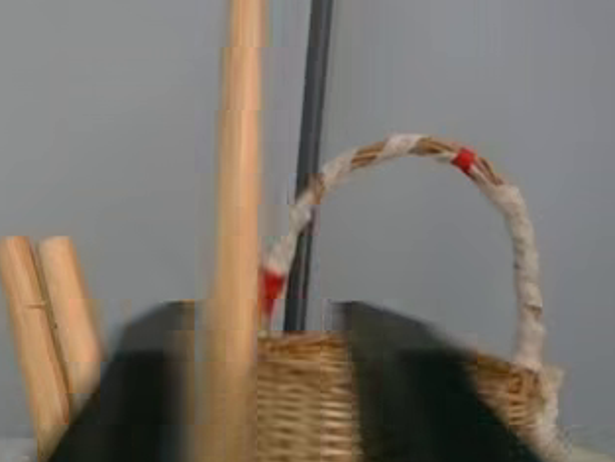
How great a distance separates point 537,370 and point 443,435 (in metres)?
0.467

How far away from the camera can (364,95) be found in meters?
0.834

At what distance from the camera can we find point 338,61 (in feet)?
2.678

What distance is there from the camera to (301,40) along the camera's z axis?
80.8 cm

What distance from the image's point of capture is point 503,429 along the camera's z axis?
0.074 m

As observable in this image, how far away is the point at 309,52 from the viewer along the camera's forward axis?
0.810 metres

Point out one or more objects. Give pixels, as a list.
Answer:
- wooden chopstick (224, 288)

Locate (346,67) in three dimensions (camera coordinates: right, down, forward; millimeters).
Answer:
(37, -166, 822)

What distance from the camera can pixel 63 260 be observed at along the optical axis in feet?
0.456

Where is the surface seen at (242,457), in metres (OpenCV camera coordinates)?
(-0.008, 0.028, 0.094)

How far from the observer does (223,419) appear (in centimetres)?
9.3

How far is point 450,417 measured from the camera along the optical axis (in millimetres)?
74
